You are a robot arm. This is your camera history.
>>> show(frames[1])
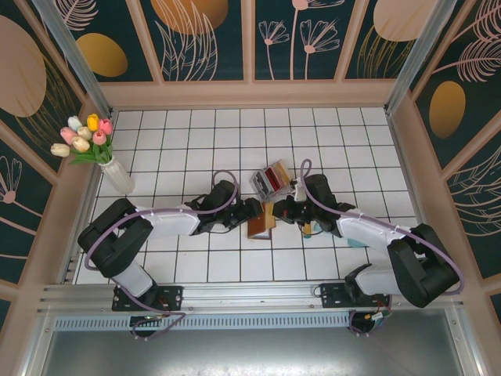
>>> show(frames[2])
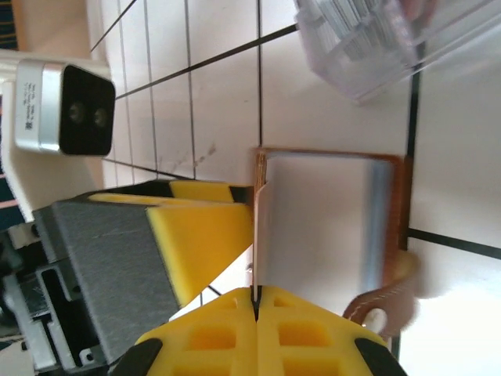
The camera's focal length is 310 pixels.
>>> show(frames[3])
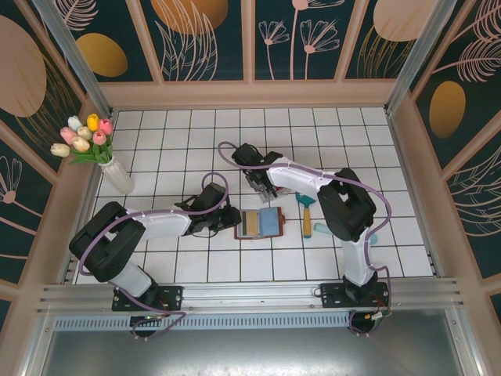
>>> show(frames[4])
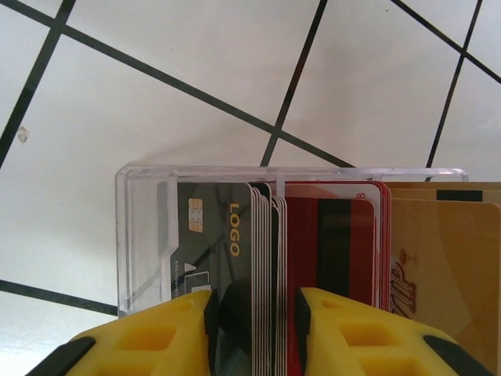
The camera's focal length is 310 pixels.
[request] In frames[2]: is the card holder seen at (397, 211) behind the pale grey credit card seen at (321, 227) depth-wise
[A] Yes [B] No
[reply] B
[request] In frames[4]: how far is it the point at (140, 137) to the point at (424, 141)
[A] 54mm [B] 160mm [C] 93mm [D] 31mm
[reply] B
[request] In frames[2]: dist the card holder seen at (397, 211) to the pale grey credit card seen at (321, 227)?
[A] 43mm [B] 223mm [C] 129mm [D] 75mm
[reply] A
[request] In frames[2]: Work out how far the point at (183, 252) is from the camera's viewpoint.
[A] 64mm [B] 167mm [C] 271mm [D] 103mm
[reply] D
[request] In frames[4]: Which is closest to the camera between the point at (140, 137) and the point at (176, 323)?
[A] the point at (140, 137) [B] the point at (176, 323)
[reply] B
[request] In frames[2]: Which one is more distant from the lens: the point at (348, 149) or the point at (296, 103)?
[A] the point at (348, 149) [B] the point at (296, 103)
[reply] B
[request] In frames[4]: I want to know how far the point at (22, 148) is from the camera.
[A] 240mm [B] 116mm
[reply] B
